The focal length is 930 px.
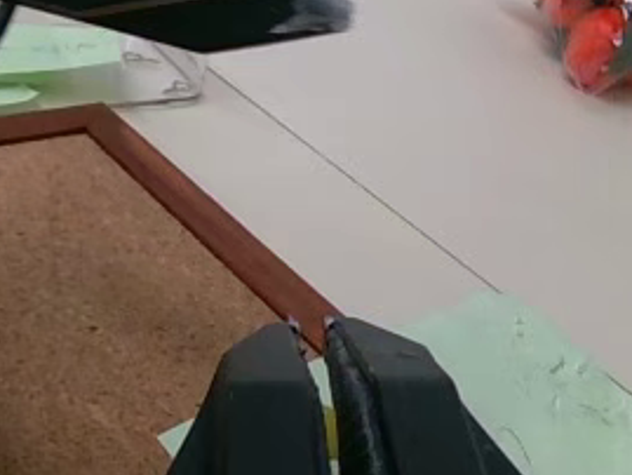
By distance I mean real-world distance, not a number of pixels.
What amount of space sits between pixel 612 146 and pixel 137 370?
310 mm

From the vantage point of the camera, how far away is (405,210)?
1.245 ft

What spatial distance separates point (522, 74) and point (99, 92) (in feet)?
0.834

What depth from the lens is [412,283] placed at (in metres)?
0.336

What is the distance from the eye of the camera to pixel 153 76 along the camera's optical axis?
1.401ft

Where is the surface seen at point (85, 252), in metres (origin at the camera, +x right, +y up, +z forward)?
(-0.072, -0.005, 0.286)

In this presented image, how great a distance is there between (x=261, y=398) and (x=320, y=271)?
0.836ft

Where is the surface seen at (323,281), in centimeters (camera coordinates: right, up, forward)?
(0.2, -1.5, 32.5)

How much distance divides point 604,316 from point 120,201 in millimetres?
177

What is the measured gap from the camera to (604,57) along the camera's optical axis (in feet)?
1.682

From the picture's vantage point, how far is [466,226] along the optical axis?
14.89 inches

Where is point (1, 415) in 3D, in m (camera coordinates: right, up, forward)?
(-0.077, -0.044, 0.219)

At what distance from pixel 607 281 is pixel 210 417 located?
313 mm

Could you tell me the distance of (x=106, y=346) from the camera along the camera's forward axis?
250mm

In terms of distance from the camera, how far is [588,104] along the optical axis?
519 millimetres

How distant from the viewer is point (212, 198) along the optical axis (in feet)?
1.070

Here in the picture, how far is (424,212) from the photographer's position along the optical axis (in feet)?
1.249
